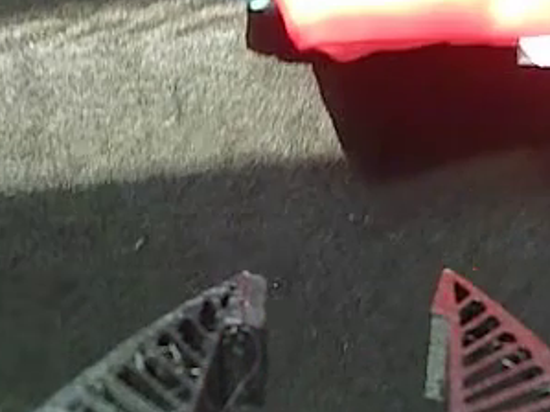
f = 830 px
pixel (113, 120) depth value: 30.1 cm
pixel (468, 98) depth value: 30.6 cm
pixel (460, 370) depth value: 11.0 cm
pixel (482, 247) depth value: 30.6 cm
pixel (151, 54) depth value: 30.2 cm
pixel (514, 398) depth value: 10.4 cm
